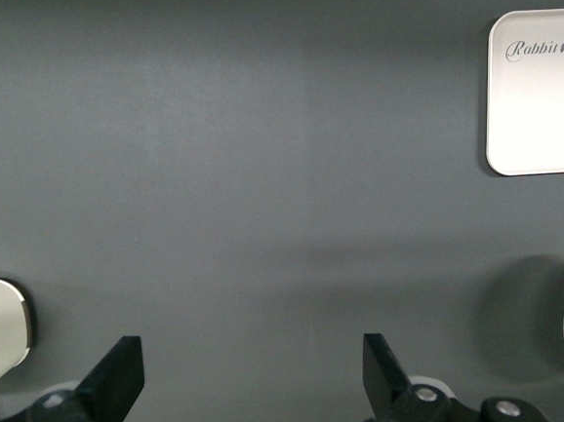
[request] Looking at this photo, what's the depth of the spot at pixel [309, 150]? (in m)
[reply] Around 0.527 metres
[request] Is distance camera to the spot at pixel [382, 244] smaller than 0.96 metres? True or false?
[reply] True
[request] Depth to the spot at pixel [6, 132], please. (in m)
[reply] Around 0.501 metres
